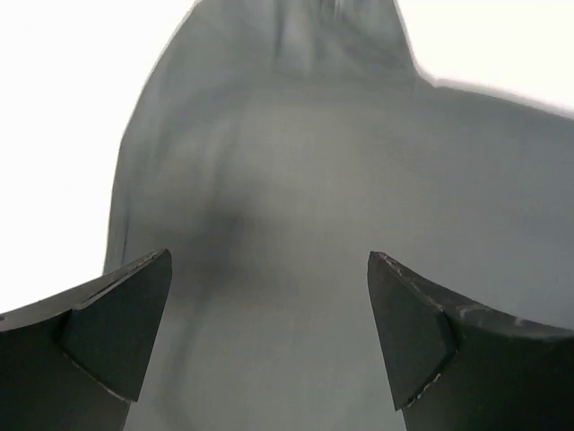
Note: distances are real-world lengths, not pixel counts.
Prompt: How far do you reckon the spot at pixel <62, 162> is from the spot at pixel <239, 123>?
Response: 13.4 cm.

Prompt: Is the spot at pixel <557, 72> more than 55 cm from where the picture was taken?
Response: No.

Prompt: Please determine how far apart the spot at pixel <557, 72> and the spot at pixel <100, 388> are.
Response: 40.1 cm.

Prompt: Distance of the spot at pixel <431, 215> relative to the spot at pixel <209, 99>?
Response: 21.2 cm.

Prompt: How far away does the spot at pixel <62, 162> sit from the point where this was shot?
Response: 25.6 cm.

